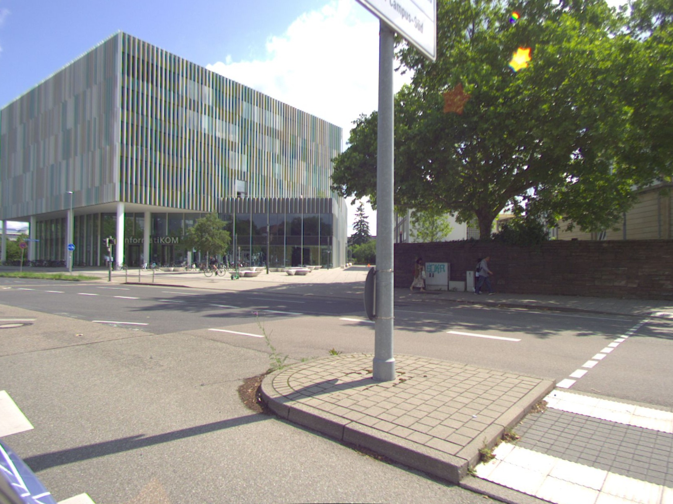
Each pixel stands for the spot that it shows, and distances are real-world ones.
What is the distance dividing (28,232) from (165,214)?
38.0m

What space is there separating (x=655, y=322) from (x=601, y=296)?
6.21m

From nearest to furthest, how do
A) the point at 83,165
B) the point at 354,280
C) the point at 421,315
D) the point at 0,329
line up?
the point at 0,329 < the point at 421,315 < the point at 354,280 < the point at 83,165

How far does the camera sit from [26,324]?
9.40 metres

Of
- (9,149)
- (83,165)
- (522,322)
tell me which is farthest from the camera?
(9,149)

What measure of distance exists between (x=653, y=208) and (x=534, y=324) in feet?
77.0

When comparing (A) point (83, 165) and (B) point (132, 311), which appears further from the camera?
(A) point (83, 165)

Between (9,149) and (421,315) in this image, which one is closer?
(421,315)

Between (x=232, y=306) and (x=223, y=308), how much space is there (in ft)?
1.84

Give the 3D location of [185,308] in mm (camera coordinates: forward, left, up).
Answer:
(12799, 4594, -1675)

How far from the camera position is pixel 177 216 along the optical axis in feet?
213

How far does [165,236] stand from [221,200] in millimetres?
9826

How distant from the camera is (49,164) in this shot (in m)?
62.5

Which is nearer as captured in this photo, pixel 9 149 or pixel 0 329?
pixel 0 329

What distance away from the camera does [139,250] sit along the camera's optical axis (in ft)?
203

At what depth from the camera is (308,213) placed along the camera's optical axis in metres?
60.7

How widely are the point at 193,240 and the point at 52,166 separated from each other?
120ft

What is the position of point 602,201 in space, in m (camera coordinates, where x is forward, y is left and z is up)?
(18.85, -12.03, 2.21)

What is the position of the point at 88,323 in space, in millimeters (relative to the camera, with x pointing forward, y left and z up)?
(9233, 5411, -1521)

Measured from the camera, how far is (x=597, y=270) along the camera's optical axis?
1709 centimetres

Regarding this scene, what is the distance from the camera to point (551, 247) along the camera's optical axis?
18091mm

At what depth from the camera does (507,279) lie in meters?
19.1

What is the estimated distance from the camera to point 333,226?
6121cm
